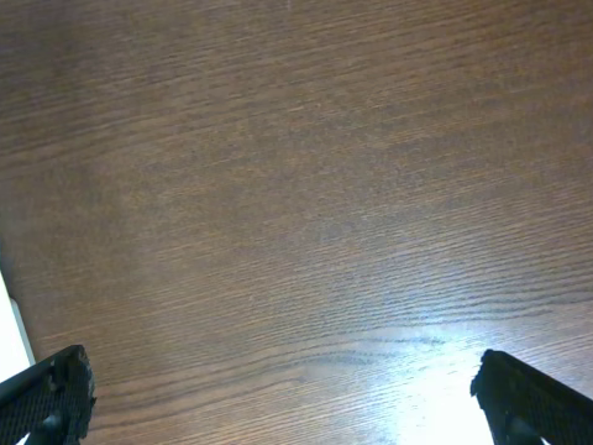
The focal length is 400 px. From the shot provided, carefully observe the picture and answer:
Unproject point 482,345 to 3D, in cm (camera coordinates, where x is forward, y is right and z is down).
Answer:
(26.8, 12.3, 8.1)

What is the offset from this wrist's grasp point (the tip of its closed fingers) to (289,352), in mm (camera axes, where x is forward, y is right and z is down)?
(167, -1, 50)

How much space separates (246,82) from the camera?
0.809 feet

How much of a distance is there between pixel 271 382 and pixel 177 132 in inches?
6.74

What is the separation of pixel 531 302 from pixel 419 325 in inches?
3.01

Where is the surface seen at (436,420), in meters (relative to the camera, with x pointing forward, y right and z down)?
(0.271, 0.094, 0.133)

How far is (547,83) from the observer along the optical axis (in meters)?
0.258

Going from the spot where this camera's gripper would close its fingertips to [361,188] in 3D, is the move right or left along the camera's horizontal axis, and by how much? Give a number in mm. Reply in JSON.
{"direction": "right", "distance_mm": 44}

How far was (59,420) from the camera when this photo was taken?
8.1 cm

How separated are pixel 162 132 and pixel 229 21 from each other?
0.261ft

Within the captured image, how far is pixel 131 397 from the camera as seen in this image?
258 mm

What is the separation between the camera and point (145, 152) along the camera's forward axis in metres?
0.246

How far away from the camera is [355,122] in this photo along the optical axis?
252 millimetres

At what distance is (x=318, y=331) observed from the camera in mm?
261

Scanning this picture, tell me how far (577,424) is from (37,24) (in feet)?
1.006

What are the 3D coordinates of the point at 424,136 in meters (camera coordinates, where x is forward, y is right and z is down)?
(0.256, 0.081, -0.054)

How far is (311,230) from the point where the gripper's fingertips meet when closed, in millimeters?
164

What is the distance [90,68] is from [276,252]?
161 mm

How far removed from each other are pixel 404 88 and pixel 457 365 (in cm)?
18.4

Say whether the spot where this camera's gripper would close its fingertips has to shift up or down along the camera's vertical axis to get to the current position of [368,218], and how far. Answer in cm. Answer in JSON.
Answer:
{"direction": "up", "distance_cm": 3.7}

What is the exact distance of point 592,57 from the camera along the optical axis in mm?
258

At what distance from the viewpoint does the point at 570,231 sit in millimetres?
266
